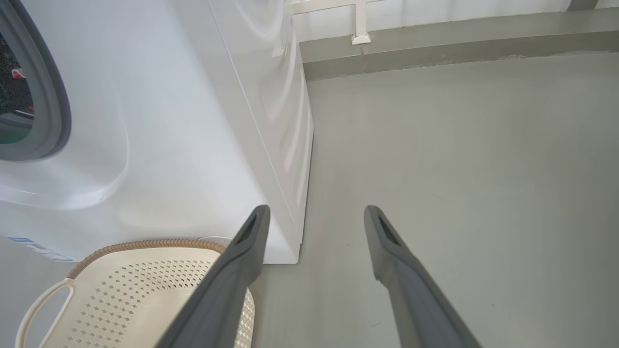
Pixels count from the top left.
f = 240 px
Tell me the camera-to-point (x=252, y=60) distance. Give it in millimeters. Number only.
255
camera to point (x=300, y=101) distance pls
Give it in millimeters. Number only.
514
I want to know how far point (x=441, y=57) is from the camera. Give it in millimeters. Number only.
840
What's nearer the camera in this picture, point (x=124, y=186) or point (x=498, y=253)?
point (x=124, y=186)
